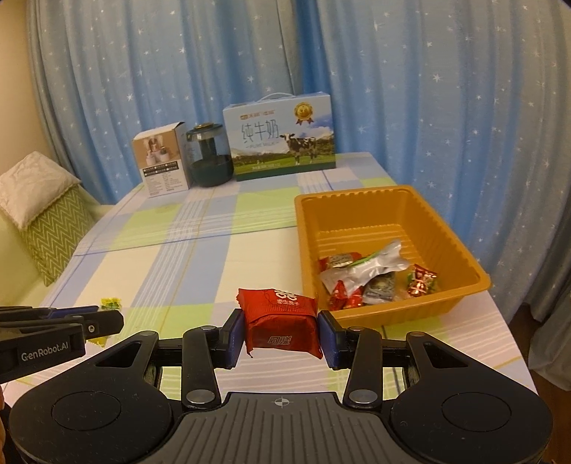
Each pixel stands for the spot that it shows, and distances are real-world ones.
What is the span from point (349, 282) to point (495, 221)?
0.97 meters

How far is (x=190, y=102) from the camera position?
94.0 centimetres

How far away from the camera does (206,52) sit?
0.81m

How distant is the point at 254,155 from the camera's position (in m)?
0.71

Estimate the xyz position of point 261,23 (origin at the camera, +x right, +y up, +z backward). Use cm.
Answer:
(-6.8, 63.0, -66.3)

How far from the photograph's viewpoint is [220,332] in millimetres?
101

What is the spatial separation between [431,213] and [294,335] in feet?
1.13

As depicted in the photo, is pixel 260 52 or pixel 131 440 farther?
pixel 260 52

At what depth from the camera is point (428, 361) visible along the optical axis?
0.07 m

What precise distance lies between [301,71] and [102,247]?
74.3 cm

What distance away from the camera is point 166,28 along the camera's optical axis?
2.542ft

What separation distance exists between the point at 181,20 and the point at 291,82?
0.52 m

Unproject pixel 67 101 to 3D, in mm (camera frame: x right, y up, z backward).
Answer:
(-1176, 740, -1044)

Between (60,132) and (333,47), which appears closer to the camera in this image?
(333,47)

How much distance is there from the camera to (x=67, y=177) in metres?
1.08

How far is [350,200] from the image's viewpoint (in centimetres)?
47.0

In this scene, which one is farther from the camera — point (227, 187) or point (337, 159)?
point (337, 159)

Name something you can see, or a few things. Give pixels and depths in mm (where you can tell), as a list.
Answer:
- red snack packet (280,321): 127 mm
- green zigzag cushion (56,230): 990 mm
- candy (111,303)
- orange tray (411,316): 286 mm
